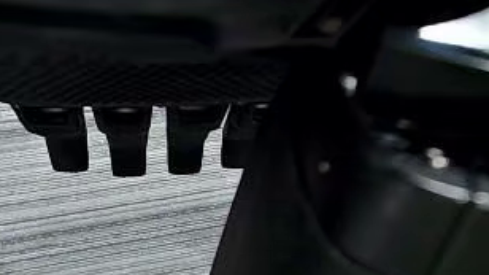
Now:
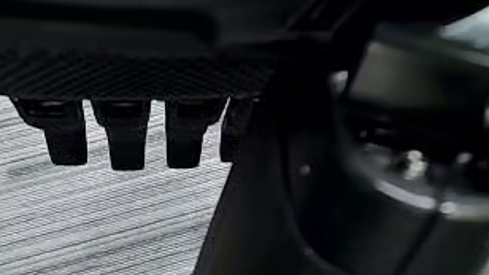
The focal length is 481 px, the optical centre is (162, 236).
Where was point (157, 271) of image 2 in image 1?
[115, 256]
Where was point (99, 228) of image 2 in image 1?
[58, 205]
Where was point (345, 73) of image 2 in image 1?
on the gripper
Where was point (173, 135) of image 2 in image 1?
on the gripper
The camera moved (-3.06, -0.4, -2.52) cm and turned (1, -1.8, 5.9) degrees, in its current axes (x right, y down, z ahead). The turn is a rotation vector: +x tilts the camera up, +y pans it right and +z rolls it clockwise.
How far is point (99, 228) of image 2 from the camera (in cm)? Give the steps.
Same point in image 1: (58, 205)
Lens distortion: small
With the camera's turn undone = (58, 205) rotated by (-1, 1.8, -5.9) degrees = (72, 224)
Shift in x = 72 − 99 = -27 px
Pixels from centre = 72 − 162 = -90 px
Depth = (focal length × move right − pixels from centre × move ahead) / shift = (481 × (-3.06) − (-90) × (-2.52)) / (-27) = (-1471.86 − 226.8) / (-27) = -1698.66 / (-27) = 62.9 cm
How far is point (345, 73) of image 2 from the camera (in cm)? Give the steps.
Same point in image 1: it moves with the camera, so can't triangulate
Estimated depth ≈ 5.1 cm
